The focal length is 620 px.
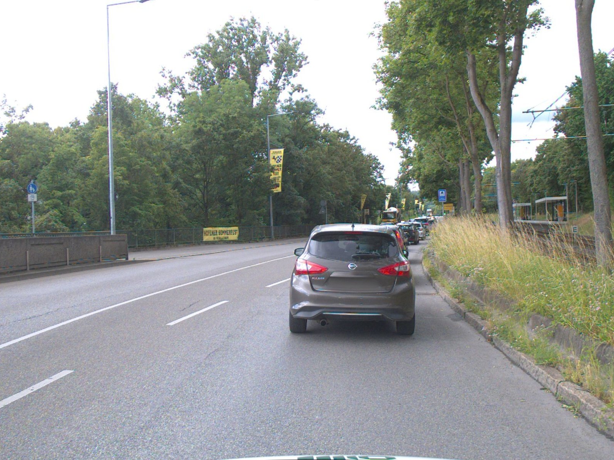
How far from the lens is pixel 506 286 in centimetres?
960

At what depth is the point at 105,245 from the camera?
22134mm

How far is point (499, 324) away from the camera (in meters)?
8.11

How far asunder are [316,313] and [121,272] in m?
12.6

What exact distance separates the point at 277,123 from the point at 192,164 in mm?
12848

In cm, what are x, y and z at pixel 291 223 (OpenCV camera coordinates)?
(-164, -68, 6500)

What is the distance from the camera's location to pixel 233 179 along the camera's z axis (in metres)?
50.0

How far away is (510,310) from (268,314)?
430 cm

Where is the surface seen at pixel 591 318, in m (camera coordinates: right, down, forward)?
(2.97, 0.88, 6.43)

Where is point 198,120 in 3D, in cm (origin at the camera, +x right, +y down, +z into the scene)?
(-989, -953, 5671)

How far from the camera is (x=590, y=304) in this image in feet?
21.3

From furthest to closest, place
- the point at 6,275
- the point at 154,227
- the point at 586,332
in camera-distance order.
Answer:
1. the point at 154,227
2. the point at 6,275
3. the point at 586,332

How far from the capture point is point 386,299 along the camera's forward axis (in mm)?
8063

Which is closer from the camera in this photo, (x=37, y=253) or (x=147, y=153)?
(x=37, y=253)

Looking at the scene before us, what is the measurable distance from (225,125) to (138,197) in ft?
45.2

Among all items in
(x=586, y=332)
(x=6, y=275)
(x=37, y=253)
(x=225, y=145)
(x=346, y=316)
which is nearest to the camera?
(x=586, y=332)

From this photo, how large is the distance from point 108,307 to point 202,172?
1490 inches

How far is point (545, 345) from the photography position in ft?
22.1

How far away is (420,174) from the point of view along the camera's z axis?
59538 millimetres

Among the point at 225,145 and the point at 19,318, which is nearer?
the point at 19,318

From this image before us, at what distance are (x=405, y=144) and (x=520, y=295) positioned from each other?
111 ft

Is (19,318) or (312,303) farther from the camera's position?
(19,318)

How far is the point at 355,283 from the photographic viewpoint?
8165 mm
